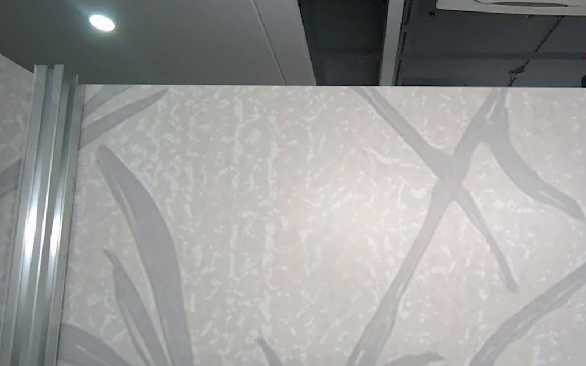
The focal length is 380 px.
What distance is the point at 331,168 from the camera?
415mm

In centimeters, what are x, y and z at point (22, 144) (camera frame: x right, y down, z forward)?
(-26.7, -3.3, 43.9)

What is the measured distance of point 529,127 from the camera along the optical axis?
0.387 m

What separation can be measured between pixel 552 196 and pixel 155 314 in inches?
17.01

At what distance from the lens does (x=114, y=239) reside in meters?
0.438

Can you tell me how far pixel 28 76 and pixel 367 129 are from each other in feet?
1.159

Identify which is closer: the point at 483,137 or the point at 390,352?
the point at 390,352

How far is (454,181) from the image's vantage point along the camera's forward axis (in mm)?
391

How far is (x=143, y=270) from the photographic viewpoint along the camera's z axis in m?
0.427

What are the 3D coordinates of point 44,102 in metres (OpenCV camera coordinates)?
(-0.250, -0.074, 0.449)

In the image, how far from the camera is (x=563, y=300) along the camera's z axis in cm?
35.1

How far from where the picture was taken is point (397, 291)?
0.381 m

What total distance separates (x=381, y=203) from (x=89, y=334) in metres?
0.327

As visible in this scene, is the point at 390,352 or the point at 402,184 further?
the point at 402,184

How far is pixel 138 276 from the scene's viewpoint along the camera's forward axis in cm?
42.7

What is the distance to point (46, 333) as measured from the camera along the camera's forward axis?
0.411 metres

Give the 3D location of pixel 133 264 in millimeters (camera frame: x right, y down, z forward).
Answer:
(-164, 82, 430)

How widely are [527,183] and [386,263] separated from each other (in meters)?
0.170

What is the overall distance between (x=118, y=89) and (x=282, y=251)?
0.250m

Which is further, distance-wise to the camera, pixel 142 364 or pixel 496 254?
pixel 142 364

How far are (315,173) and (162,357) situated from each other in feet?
0.775
